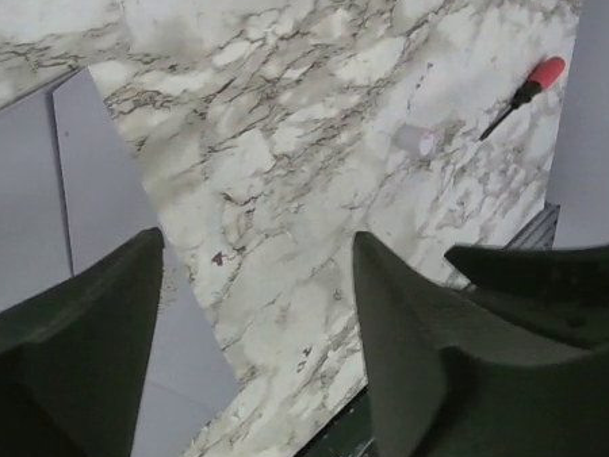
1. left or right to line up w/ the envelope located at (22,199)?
Left
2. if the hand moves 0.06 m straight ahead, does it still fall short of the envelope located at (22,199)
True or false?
False
